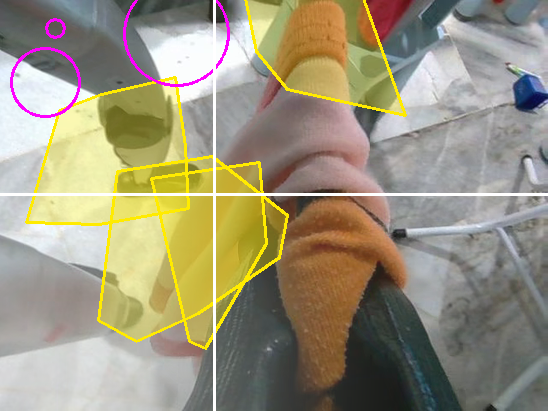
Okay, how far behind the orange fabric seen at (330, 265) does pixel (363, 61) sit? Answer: approximately 64.7 centimetres
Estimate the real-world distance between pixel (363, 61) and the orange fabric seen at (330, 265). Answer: approximately 73.2 centimetres
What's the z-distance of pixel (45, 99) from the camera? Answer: approximately 82.4 centimetres
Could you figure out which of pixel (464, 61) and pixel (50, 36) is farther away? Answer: pixel (464, 61)
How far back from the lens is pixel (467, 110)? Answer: approximately 110.5 centimetres
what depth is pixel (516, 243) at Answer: approximately 101.7 centimetres
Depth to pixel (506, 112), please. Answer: approximately 113.9 centimetres
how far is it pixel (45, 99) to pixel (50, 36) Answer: approximately 68.4 centimetres
